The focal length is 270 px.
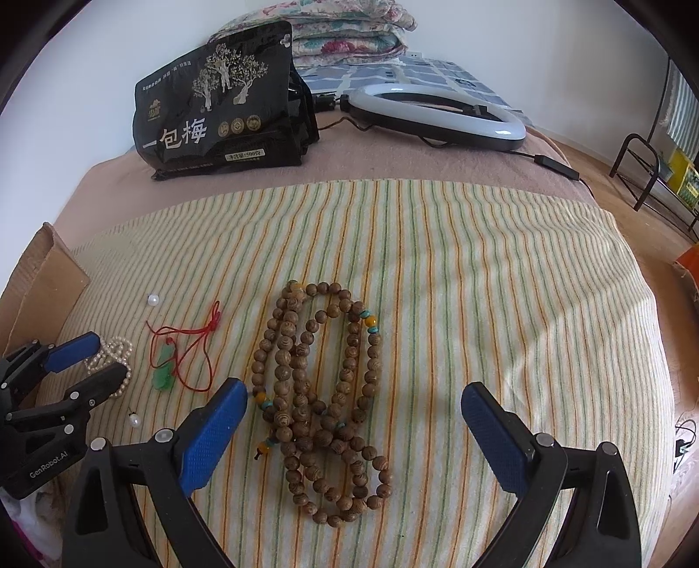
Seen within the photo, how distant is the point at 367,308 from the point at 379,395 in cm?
4.6

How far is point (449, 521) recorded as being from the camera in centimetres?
8.7

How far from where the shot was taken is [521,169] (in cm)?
22.6

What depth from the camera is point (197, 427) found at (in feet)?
0.228

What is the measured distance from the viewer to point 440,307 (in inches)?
5.57

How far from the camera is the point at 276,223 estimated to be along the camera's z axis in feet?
0.597

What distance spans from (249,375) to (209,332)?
3.9 cm

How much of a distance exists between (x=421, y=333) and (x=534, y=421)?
8.0 cm

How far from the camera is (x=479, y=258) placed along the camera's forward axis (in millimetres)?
156

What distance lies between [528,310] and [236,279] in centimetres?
18.2

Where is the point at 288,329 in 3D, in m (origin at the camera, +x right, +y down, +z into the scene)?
(-0.033, 0.013, 0.135)

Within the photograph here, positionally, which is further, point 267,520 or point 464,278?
point 464,278

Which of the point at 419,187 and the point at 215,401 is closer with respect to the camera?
the point at 215,401

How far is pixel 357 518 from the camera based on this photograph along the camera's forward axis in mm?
92

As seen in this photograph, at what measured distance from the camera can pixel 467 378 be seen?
121mm

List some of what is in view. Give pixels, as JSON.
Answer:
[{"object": "wooden bead strand", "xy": [323, 393]}, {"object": "ring light", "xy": [437, 114]}]

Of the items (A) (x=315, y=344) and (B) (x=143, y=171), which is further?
(B) (x=143, y=171)

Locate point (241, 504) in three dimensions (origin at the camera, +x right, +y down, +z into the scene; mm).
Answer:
(-53, 96, 94)
